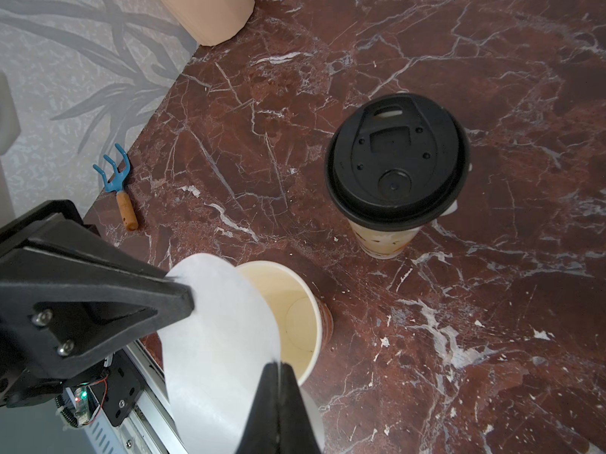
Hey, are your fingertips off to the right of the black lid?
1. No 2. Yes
1
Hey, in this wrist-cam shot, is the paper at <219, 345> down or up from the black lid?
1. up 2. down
2
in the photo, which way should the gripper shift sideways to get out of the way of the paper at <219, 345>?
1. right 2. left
1
